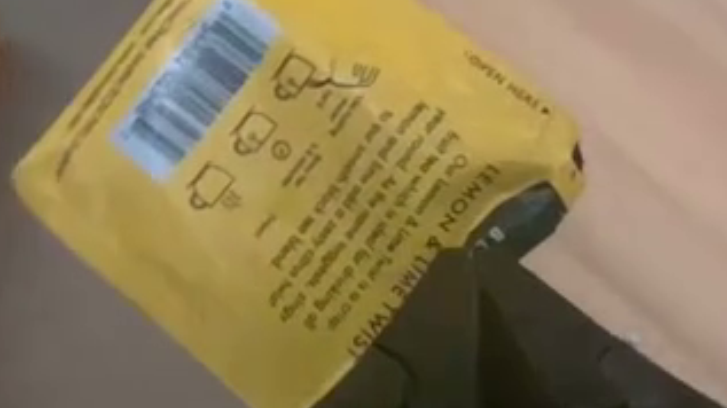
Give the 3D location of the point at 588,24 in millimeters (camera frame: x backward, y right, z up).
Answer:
(-226, 70, 56)

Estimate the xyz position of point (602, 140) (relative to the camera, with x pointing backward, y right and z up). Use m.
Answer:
(-0.211, 0.069, 0.018)

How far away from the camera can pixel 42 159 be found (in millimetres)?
121

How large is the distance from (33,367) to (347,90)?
0.376ft

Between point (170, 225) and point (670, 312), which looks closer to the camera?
point (170, 225)

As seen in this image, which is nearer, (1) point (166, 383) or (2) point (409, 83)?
(2) point (409, 83)

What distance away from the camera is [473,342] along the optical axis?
2.99 inches

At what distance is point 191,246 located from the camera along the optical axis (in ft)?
0.383

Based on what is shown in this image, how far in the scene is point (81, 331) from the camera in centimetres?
18.5

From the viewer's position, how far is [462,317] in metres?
0.082

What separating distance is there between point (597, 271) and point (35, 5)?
0.177 m

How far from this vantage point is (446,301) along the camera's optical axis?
86 millimetres

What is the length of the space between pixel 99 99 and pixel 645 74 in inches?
6.46

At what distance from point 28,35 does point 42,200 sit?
11.5 centimetres

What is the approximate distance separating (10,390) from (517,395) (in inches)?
5.63

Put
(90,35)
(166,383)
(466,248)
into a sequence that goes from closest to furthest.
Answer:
(466,248), (166,383), (90,35)

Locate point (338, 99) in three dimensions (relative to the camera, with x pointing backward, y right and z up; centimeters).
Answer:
(-11.6, -0.4, 1.6)

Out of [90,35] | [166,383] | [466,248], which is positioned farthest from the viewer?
[90,35]

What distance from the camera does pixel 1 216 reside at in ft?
0.640

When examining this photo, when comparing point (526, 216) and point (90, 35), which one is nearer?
point (526, 216)

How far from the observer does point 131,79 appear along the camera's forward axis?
12.0 centimetres

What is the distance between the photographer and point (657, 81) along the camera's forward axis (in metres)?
0.220
